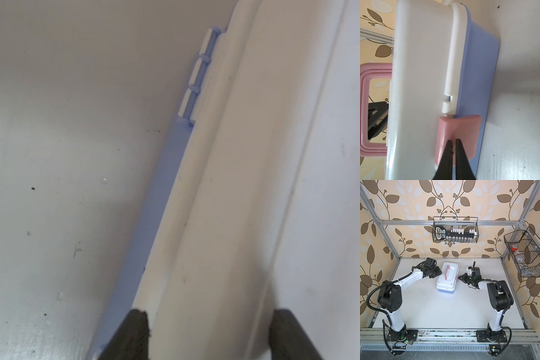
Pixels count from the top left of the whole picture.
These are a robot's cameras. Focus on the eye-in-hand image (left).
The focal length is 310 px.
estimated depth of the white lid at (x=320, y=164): 0.095 metres
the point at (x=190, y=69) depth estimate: 0.216 metres
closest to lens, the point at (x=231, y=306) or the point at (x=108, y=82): The point at (x=231, y=306)
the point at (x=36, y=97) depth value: 0.183 metres
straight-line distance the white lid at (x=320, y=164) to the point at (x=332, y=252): 0.029 metres
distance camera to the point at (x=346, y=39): 0.097 metres
